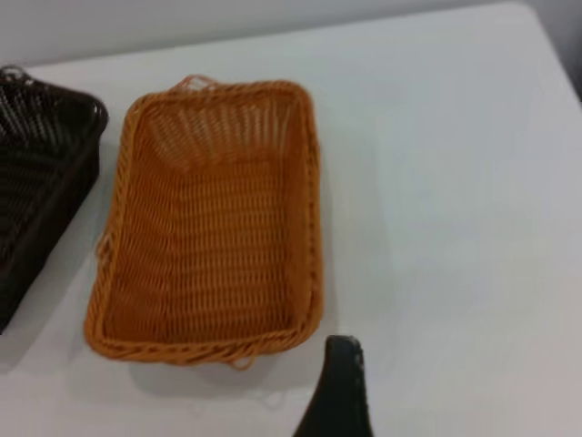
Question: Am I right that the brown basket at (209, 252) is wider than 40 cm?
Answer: No.

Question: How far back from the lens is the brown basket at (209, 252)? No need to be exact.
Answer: Approximately 58 cm.

